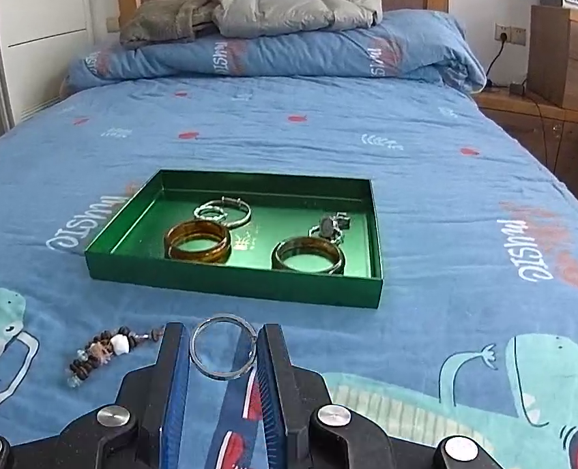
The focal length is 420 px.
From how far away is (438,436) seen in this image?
27.1cm

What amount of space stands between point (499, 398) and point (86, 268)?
0.435 meters

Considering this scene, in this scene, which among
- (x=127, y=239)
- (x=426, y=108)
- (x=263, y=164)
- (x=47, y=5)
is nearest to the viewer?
(x=127, y=239)

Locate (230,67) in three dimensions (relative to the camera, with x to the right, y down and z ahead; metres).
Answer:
(-0.193, -0.586, 1.387)

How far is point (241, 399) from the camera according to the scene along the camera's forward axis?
0.991 ft

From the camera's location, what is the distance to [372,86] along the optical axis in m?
1.280

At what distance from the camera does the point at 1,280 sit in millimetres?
408

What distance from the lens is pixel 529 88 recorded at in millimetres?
1758

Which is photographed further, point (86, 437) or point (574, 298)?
point (574, 298)

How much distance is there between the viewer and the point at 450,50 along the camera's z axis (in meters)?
1.321

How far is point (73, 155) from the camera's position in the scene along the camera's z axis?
0.764 m

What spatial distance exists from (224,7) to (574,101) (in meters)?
1.492

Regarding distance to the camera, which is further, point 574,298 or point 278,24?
point 278,24

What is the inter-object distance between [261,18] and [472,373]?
134.8 centimetres

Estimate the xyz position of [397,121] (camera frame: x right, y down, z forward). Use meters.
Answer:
(0.261, -0.261, 0.945)

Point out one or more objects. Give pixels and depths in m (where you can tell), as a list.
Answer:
- silver ring (222, 357)
- bed (451, 196): 0.595 m

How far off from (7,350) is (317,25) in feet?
4.519

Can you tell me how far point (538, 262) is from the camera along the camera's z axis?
445mm
